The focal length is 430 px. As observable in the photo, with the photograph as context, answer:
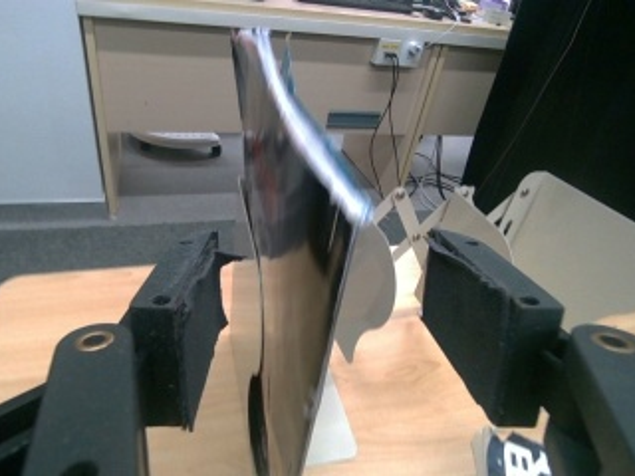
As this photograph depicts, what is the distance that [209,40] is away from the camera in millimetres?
1298

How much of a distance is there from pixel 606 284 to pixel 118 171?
1723mm

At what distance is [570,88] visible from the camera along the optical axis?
1392 mm

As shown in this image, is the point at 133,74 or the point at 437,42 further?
the point at 437,42

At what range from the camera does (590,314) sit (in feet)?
1.30

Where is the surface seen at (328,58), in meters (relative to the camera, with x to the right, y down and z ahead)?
(0.034, -0.608, 1.463)

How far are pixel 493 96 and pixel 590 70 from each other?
26.8 cm

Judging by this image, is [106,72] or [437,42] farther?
[437,42]

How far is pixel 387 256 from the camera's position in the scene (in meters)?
0.31

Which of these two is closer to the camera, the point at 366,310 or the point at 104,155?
the point at 366,310

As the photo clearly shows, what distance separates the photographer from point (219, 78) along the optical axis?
138.2cm

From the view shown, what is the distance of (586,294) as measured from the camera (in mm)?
399

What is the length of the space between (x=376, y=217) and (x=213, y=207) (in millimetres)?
1385

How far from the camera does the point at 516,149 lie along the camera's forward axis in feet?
4.96

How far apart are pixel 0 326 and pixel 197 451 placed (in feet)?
0.73

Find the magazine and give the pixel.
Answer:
[294, 298]

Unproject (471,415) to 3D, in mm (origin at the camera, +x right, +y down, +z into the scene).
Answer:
(134, 156, 390)

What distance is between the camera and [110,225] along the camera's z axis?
4.900 feet
